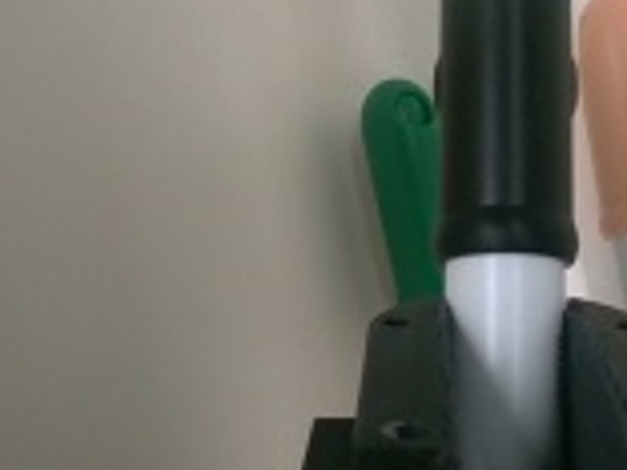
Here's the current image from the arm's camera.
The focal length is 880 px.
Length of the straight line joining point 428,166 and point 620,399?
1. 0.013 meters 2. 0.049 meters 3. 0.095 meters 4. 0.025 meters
3. 0.095 meters

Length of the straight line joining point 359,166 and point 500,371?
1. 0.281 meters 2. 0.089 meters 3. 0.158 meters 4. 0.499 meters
2. 0.089 meters

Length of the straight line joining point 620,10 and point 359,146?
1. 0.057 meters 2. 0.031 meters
1. 0.057 meters

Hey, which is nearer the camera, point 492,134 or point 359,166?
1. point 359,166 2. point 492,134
2. point 492,134

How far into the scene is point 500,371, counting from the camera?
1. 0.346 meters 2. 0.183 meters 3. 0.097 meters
3. 0.097 meters

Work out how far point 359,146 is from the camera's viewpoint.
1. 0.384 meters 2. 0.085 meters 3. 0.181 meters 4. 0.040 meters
3. 0.181 meters

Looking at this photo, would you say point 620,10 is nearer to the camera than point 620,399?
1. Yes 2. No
2. No

